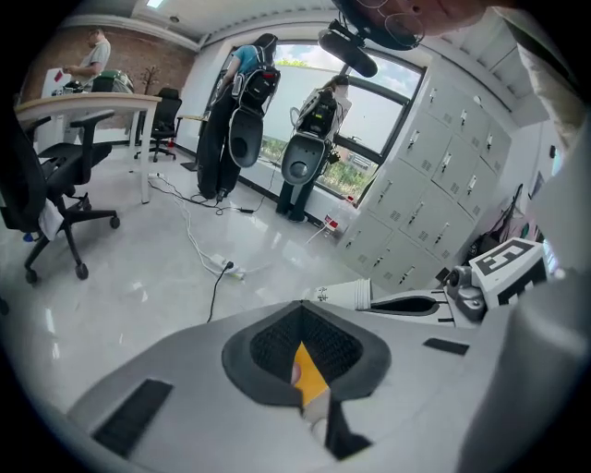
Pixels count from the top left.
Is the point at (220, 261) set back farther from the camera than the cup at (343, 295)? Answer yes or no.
yes

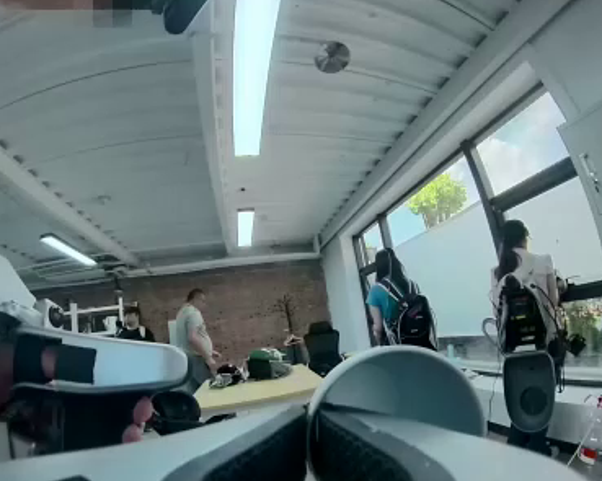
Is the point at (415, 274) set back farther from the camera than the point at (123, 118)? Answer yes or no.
yes

